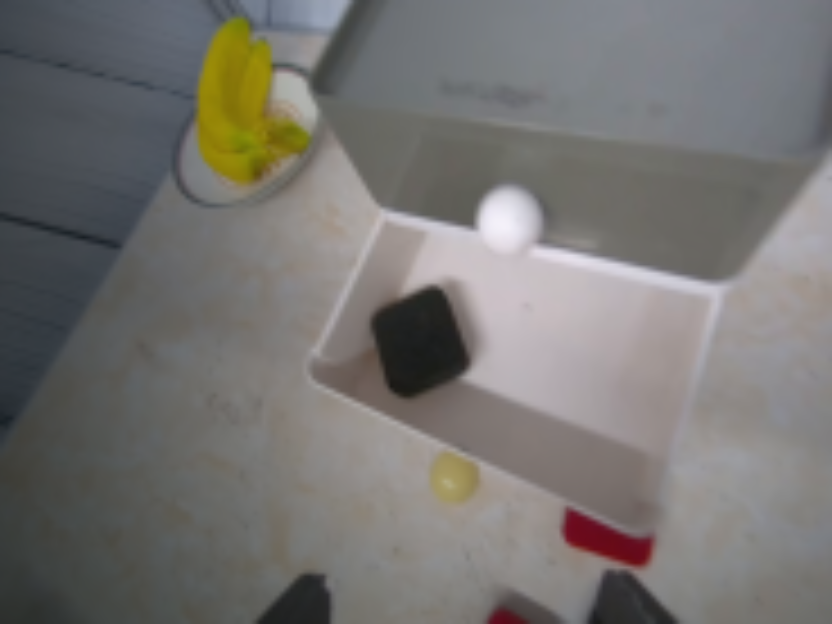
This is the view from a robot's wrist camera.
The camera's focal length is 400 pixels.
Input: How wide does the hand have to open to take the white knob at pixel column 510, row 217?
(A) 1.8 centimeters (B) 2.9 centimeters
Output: B
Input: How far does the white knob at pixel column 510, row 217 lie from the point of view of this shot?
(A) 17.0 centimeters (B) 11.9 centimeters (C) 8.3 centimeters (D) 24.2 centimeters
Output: A
